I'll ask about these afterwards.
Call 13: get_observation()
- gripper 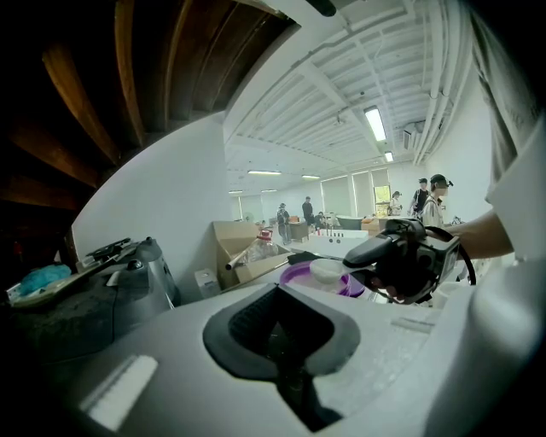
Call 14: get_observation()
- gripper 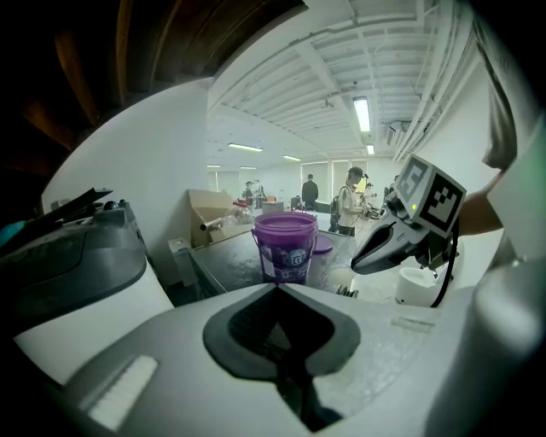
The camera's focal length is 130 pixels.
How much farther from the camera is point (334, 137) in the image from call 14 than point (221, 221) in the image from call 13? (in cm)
167 cm
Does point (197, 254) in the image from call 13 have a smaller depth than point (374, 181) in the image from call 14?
yes
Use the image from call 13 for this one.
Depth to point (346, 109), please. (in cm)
124 cm
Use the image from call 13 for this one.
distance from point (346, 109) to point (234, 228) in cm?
208 cm
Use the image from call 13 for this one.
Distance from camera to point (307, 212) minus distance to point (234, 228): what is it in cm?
319 cm
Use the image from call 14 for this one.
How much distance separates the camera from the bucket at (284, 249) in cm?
27 cm
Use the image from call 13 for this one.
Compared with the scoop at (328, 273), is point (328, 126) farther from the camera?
yes
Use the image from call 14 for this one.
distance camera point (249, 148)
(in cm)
331 cm
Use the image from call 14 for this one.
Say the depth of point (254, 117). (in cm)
218 cm
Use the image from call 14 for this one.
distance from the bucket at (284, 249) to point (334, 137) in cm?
402 cm
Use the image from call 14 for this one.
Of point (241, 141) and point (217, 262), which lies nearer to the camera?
point (217, 262)
